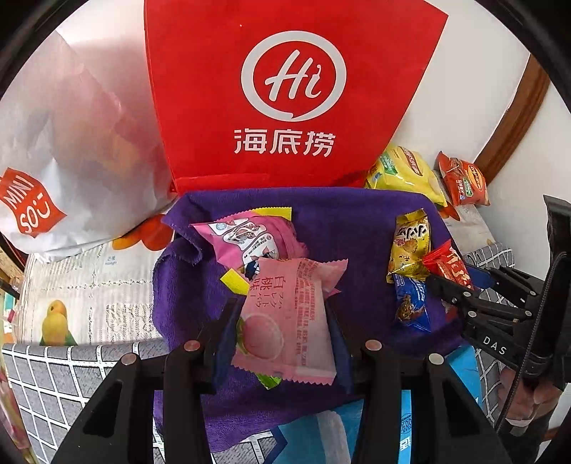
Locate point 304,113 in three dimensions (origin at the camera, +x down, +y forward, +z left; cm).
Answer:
(-11.5, 16.1, -1.9)

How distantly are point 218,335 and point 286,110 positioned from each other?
171mm

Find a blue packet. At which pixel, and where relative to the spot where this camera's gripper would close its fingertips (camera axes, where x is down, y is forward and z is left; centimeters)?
[410,303], offset (2.2, 6.1, -13.1)

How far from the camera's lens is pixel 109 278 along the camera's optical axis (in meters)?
0.18

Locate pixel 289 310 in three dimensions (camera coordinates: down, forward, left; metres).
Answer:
(0.029, 0.100, -0.003)

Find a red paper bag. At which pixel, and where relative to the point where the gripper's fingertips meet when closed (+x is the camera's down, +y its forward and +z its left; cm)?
(285,89), offset (-16.0, 1.0, -0.3)

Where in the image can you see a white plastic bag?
(71, 142)

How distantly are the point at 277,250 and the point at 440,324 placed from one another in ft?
0.69

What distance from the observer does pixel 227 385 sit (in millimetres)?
137

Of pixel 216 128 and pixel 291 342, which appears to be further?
pixel 216 128

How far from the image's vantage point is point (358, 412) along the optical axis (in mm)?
106

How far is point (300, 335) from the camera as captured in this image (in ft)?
0.31

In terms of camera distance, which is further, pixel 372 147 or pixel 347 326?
pixel 372 147

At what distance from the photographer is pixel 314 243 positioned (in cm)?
23.1

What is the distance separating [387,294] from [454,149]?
42.2 cm

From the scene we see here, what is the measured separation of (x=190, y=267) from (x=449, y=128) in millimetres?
510

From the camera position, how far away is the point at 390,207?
0.859 feet

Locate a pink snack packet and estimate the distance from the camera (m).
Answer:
(289, 313), 0.100 m

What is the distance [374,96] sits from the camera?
0.15m

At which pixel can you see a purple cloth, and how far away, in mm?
(321,214), 247 mm

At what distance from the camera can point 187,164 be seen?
0.612 feet

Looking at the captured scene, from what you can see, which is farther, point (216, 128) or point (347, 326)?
point (216, 128)
